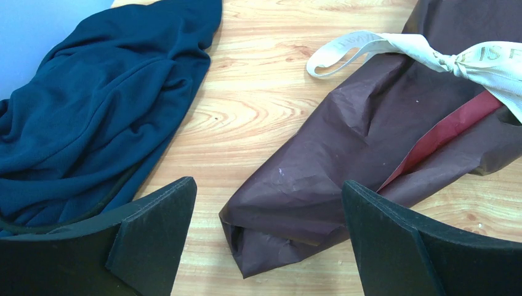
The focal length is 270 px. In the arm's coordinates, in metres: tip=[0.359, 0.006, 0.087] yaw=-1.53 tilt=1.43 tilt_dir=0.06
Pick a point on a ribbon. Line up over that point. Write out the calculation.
Ribbon: pixel (488, 64)
Going straight down, the gripper lands at: (272, 207)
Error right in the picture ≈ 0.147 m
Error up in the picture ≈ 0.079 m
Picture right, in the arm's axes = (cos(yaw), sin(yaw)) = (cos(-1.53), sin(-1.53)) = (0.041, -0.999)
Picture up, in the arm's axes = (-sin(yaw), cos(yaw)) = (0.999, 0.041)
Move = error right × picture right + error up × picture up = 0.147 × (0.041, -0.999) + 0.079 × (0.999, 0.041) = (0.085, -0.144) m
Goal = tip + move = (0.359, 0.006) + (0.085, -0.144) = (0.444, -0.138) m
Length of the move = √(0.085² + (-0.144)²) = 0.167 m
Lined up to begin with (within 0.02 m)? 0.167 ≥ 0.02, so no
